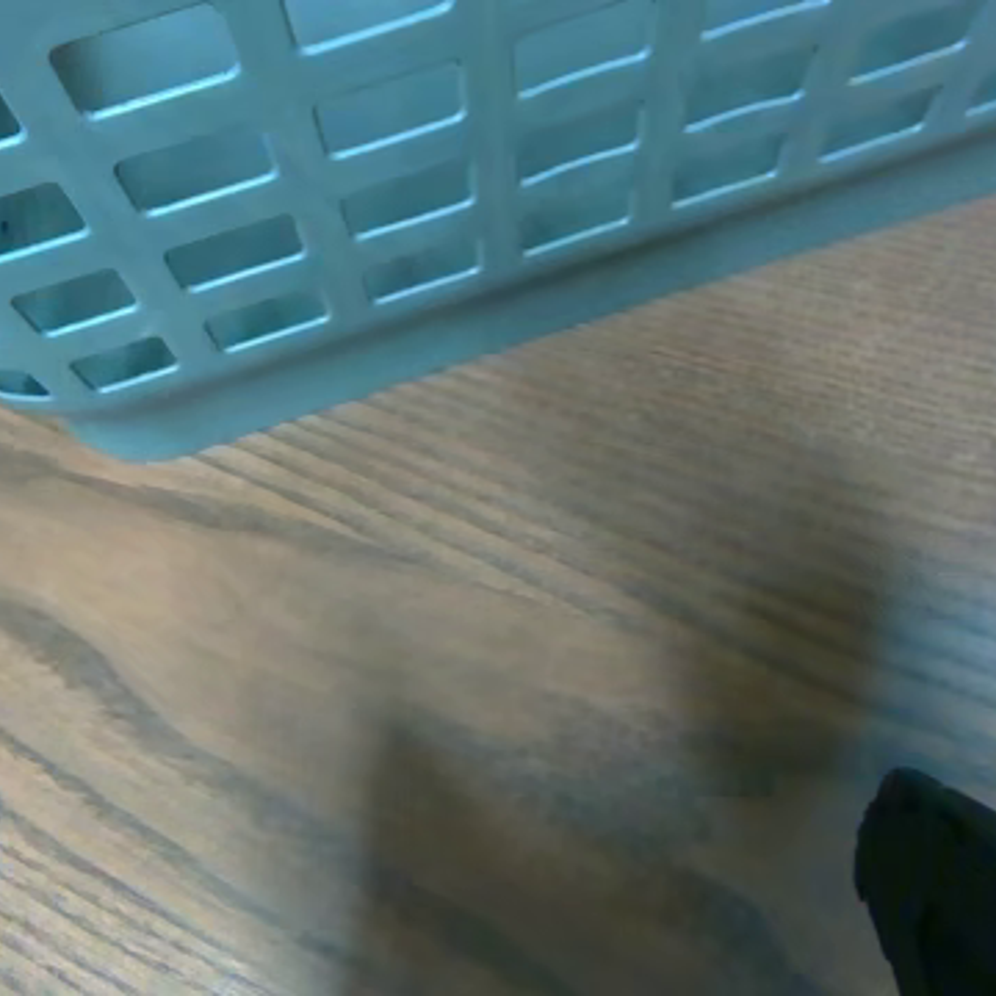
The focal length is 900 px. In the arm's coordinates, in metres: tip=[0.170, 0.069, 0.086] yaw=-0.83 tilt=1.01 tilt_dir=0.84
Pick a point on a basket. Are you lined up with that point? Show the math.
Basket: at (200, 211)
Spot straight below the gripper: (486, 923)
Offset right in the image ≈ -0.041 m
Offset up in the image ≈ 0.108 m
Image right, in the arm's axes = (cos(yaw), sin(yaw)) = (cos(-0.83), sin(-0.83)) = (0.675, -0.738)
Image up, in the arm's axes = (-sin(yaw), cos(yaw)) = (0.738, 0.675)
Move = offset right × image right + offset up × image up = -0.041 × (0.675, -0.738) + 0.108 × (0.738, 0.675) = (0.052, 0.103) m
Target = tip + move = (0.170, 0.069) + (0.052, 0.103) = (0.222, 0.172) m
Distance to move = √(0.052² + 0.103²) = 0.115 m
Lined up (within 0.02 m)? 0.115 ≥ 0.02, so no
